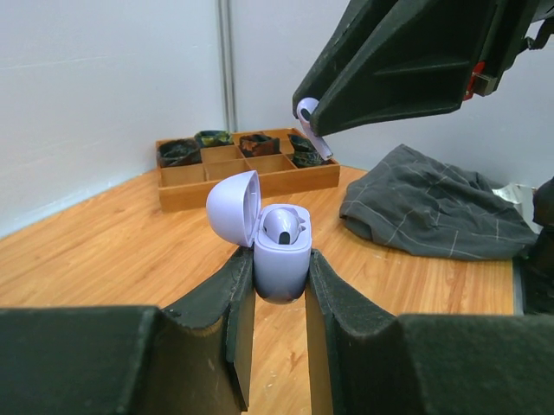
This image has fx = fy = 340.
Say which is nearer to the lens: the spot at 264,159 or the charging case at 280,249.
The charging case at 280,249
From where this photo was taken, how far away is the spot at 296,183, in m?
0.660 m
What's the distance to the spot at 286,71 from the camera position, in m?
0.848 m
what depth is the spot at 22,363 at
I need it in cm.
3.1 cm
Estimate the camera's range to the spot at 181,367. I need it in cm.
4.8 cm
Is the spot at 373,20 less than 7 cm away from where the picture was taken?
No
